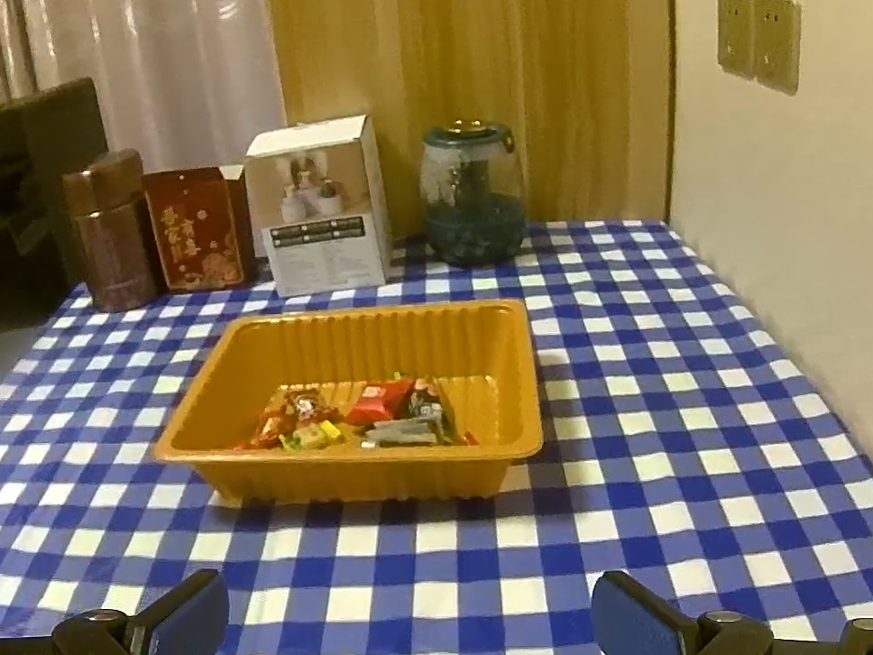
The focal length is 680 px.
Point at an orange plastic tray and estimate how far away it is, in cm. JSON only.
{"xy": [474, 350], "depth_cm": 59.8}
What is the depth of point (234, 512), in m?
0.499
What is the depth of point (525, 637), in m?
0.380
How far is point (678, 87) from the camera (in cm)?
75.7
